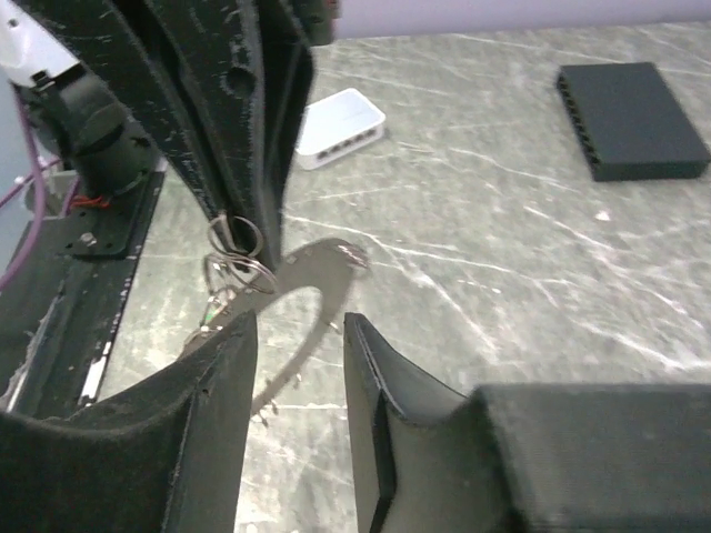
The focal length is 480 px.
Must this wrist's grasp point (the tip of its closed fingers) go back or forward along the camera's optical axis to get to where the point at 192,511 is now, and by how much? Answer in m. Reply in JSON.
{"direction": "back", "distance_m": 0.069}

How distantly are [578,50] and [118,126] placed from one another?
0.55 meters

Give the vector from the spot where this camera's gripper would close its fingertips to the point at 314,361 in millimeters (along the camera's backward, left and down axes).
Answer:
(-234, 16, 57)

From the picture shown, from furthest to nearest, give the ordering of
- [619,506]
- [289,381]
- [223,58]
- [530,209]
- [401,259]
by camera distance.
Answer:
1. [530,209]
2. [401,259]
3. [289,381]
4. [223,58]
5. [619,506]

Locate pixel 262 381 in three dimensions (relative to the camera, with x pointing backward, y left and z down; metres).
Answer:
(-0.372, 0.073, 0.090)

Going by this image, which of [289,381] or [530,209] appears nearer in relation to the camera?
[289,381]

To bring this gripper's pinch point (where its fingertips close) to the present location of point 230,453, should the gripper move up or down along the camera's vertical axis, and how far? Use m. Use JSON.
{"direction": "down", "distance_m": 0.027}

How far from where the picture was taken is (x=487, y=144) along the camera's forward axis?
1.712 ft

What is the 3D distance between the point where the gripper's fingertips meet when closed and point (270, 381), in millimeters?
237

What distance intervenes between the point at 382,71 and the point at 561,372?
16.27 inches

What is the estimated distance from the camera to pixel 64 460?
0.04m

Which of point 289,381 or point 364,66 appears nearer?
point 289,381

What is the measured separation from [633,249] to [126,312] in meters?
0.45

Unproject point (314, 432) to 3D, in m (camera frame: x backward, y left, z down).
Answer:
(-0.350, 0.030, 0.121)

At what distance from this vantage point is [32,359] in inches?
14.94

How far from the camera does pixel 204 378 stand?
0.09 m

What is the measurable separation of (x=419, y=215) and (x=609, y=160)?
0.607 feet

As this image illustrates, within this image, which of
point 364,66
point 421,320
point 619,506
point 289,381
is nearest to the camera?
point 619,506

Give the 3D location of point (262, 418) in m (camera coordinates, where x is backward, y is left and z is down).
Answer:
(-0.356, 0.070, 0.113)

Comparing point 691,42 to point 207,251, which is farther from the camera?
point 691,42

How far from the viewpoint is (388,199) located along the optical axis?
0.48m

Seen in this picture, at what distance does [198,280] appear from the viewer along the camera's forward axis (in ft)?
1.40

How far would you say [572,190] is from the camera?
1.579ft

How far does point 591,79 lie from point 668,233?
0.20m

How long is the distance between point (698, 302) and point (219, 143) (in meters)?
0.42

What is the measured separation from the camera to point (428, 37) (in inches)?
25.43

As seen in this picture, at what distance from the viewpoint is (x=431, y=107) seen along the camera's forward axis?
56.1 centimetres
